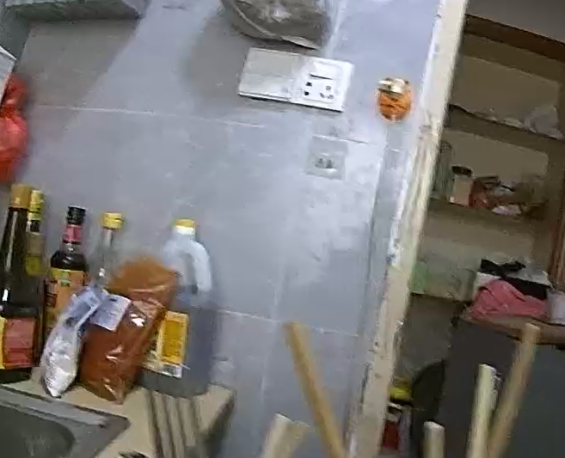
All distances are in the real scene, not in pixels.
How distant is point (x=535, y=296) from point (x=90, y=450)? 178.6 cm
How distant is point (x=184, y=186) from point (x=172, y=229)? 7.1 cm
How distant is point (x=107, y=170) from point (x=518, y=41)? 189.0 cm
How far is point (x=518, y=41) from where the picture was taken? 205.0 cm
Is it point (x=90, y=450) or point (x=535, y=296) that's closer to the camera? Point (x=90, y=450)
